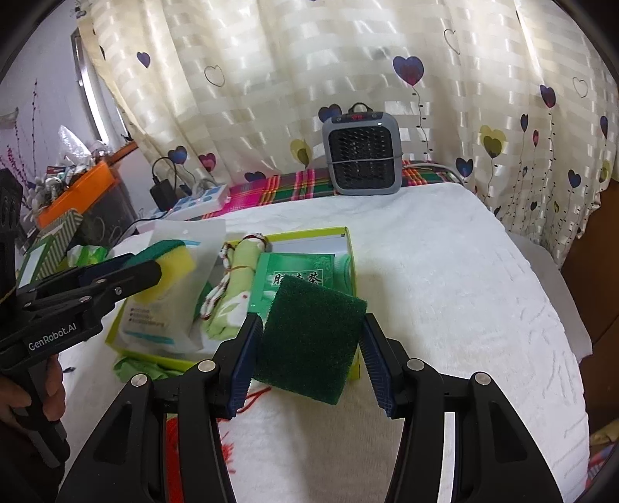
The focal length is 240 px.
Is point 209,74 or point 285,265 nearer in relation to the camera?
point 285,265

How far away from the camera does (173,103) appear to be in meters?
0.386

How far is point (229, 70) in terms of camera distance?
337mm

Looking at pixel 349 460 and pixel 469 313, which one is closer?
pixel 349 460

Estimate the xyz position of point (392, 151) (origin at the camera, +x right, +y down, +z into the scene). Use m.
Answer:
(0.123, -0.157, 0.305)

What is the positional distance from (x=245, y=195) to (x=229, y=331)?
1.172 ft

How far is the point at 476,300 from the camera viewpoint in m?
0.185

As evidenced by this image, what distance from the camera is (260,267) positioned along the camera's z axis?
0.218 metres

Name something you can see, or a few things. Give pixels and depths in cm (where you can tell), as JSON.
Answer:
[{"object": "rolled green towel", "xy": [236, 286], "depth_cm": 20.0}, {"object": "green tea packet", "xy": [298, 273]}]

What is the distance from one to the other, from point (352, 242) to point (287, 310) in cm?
18.4

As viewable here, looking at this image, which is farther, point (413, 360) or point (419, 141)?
point (419, 141)

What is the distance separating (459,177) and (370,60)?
0.965 feet

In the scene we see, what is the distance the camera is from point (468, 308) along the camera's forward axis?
0.595 feet

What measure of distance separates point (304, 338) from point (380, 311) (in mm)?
120

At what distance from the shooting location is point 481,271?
0.674 feet

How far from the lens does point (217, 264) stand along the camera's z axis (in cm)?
26.5

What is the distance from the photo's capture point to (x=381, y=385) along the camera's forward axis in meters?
0.076

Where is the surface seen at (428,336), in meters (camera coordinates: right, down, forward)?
(0.102, 0.065, 0.175)
